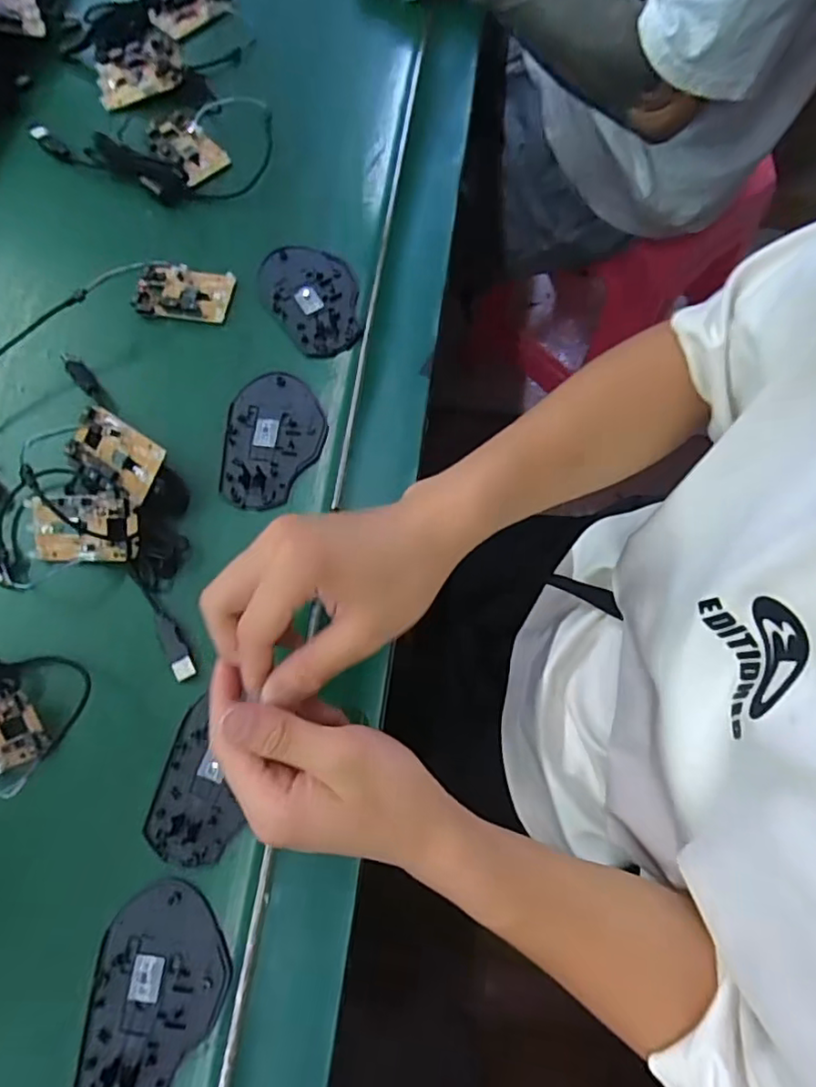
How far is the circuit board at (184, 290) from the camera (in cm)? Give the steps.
Endpoints: (136, 288), (232, 299)
Actual size ≈ 7.9 cm
Size in the image = √((232 − 136)² + (299 − 288)²) = 97 px
Focal length ≈ 600 px
Depth = focal length × actual size ÷ size in the image = 600 × 7.9 ÷ 97 = 48.9 cm
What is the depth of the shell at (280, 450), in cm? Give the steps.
Endpoints: (272, 371), (271, 510)
Actual size ≈ 10.3 cm
Size in the image = √((272 − 271)² + (510 − 371)²) = 139 px
Depth = focal length × actual size ÷ size in the image = 600 × 10.3 ÷ 139 = 44.5 cm
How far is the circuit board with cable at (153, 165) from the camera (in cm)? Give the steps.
Endpoints: (39, 147), (273, 115)
Actual size ≈ 21.1 cm
Size in the image = √((273 − 39)² + (147 − 115)²) = 236 px
Depth = focal length × actual size ÷ size in the image = 600 × 21.1 ÷ 236 = 53.6 cm
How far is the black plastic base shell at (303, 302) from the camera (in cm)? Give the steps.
Endpoints: (309, 247), (309, 358)
Actual size ≈ 9.0 cm
Size in the image = 358 − 247 = 111 px
Depth = focal length × actual size ÷ size in the image = 600 × 9.0 ÷ 111 = 48.6 cm
